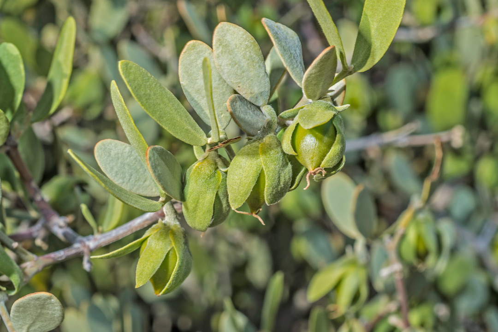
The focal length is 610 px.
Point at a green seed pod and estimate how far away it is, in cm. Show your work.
Location: (316, 139)
Endpoints: (309, 104), (324, 177)
Size in the image = √((324 - 309)² + (177 - 104)²) = 75 px
Physical size ≈ 1.7 cm
Distance = focal length × physical size / size in the image = 610 × 1.7 / 75 = 13.8 cm
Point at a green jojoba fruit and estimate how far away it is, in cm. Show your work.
Location: (164, 257)
Endpoints: (156, 294), (172, 206)
Size in the image = √((172 - 156)² + (294 - 206)²) = 89 px
Physical size ≈ 2.2 cm
Distance = focal length × physical size / size in the image = 610 × 2.2 / 89 = 15.1 cm
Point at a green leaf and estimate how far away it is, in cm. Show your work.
Location: (58, 72)
Endpoints: (42, 119), (73, 18)
Size in the image = √((73 - 42)² + (119 - 18)²) = 106 px
Physical size ≈ 3.1 cm
Distance = focal length × physical size / size in the image = 610 × 3.1 / 106 = 17.8 cm
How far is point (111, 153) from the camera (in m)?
0.148
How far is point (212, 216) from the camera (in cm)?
14.3
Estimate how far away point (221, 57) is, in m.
0.138
